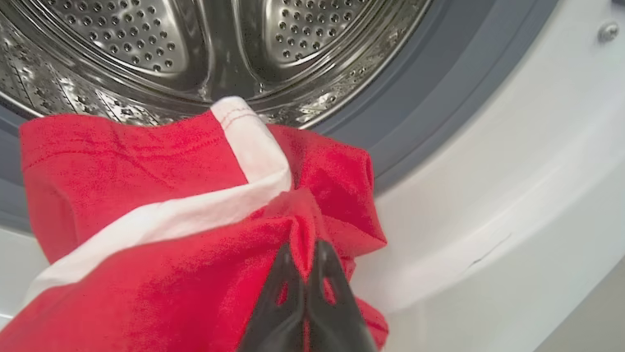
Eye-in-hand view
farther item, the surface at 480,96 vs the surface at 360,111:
the surface at 360,111
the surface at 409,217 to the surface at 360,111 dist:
7cm
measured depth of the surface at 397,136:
20cm
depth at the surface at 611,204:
21cm
